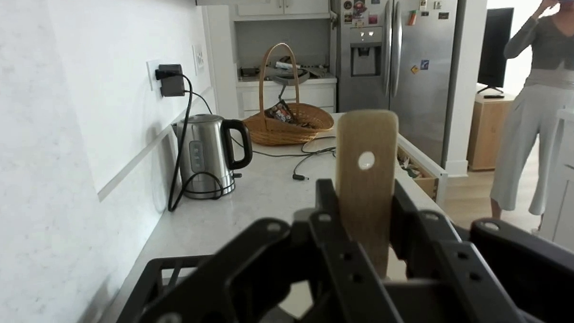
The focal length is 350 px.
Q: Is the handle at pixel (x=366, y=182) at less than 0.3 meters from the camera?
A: Yes.
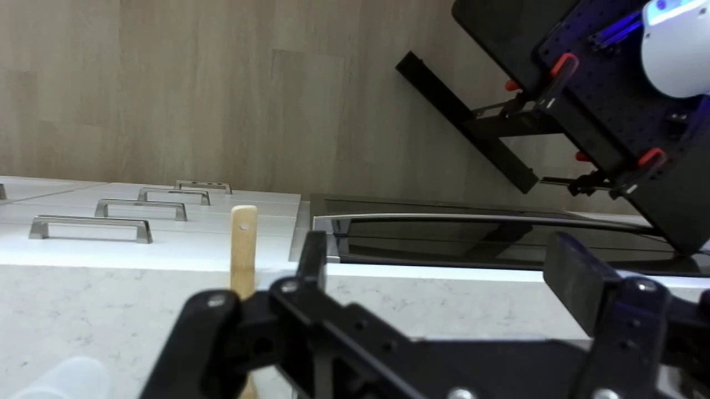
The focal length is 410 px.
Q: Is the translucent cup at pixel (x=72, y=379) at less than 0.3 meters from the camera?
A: No.
